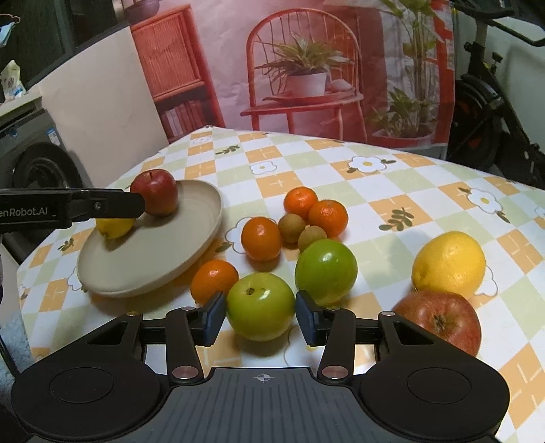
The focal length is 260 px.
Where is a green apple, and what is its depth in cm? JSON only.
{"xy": [260, 300], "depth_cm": 13.3}
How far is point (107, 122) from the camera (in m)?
0.98
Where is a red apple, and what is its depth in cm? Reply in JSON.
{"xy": [157, 186], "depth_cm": 28.8}
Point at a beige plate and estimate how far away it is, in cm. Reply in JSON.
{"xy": [135, 263], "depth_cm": 26.3}
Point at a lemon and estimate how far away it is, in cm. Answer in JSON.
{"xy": [451, 263], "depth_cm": 13.4}
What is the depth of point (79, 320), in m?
0.22
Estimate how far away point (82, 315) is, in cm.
22.3
